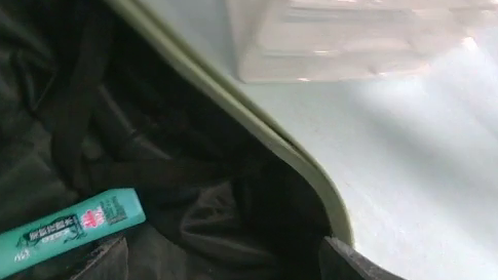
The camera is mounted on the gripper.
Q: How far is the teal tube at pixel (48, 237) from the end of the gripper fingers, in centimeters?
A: approx. 22.1cm
